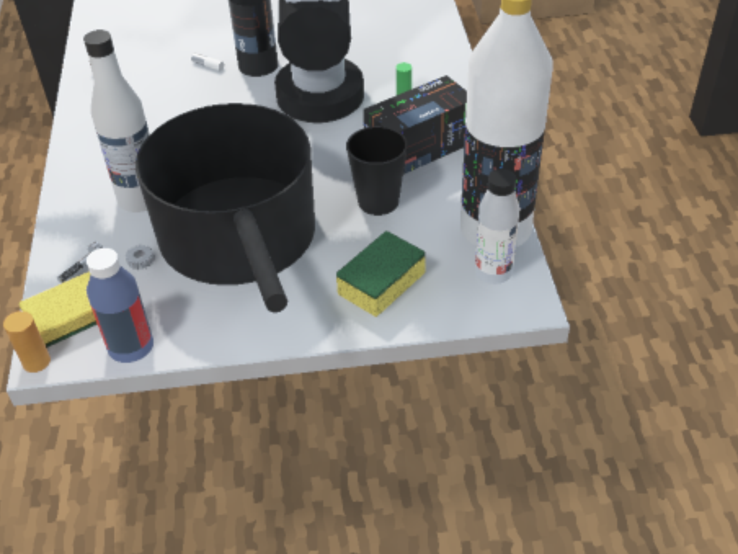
Estimate the distance between the camera and the bottle at x=116, y=120. Roughly is fine. 111 cm
Give the depth of the spot at x=224, y=250 relative to the camera. Roughly is fine. 107 cm
At what distance from the camera does the box at x=425, y=120 appear? Roughly is fine. 120 cm
How far apart are the box at x=425, y=120 and the bottle at x=116, y=120 in real space, point to point? Roughly is fine. 37 cm
quick q: the spot at x=436, y=156 farther from cam than the spot at x=293, y=216? yes
